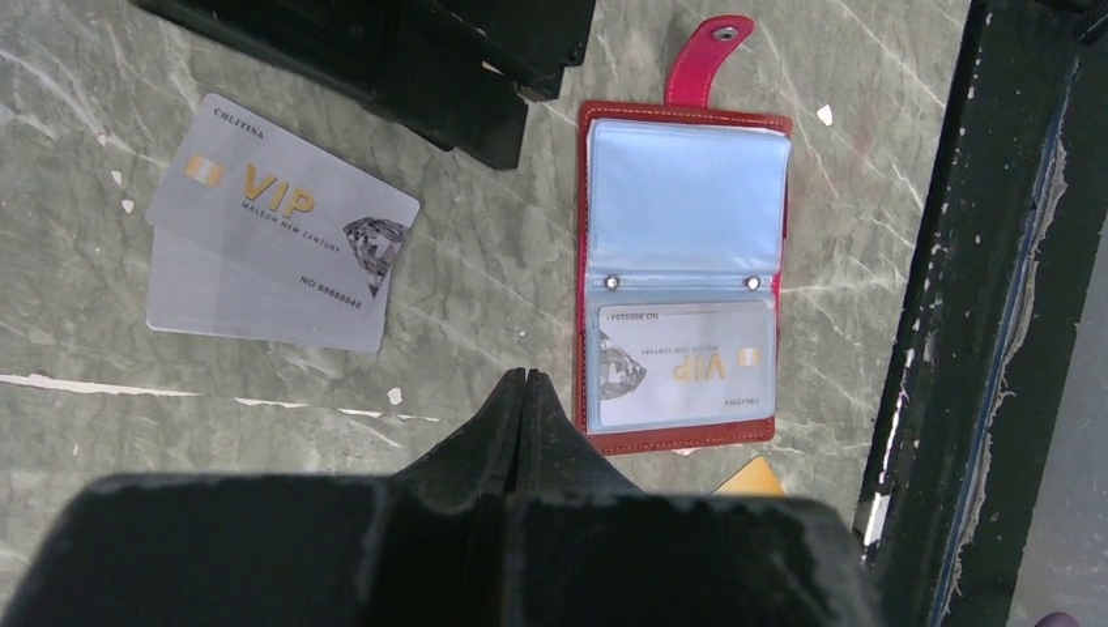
**Question:** Would nudging the camera rightward bring the red card holder @ (721, 33) closer to the middle of the view?
**Answer:** yes

**Question:** Does the red card holder @ (721, 33) appear somewhere other than right of the photo's centre?
**Answer:** no

